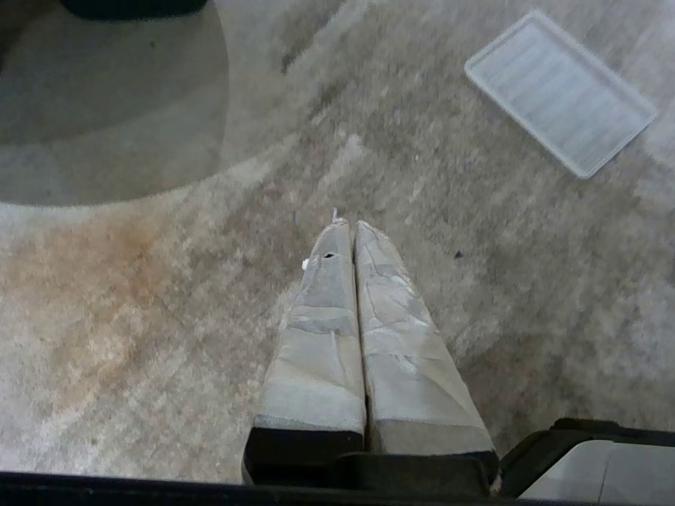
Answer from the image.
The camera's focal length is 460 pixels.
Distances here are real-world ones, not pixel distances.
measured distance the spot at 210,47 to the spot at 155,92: 0.120 m
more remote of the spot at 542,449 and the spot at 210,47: the spot at 210,47
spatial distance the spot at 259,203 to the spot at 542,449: 0.474 m
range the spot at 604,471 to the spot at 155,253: 0.581 m
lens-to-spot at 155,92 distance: 0.722 m
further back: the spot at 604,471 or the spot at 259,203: the spot at 259,203
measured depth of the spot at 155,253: 0.653 m
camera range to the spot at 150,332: 0.623 m
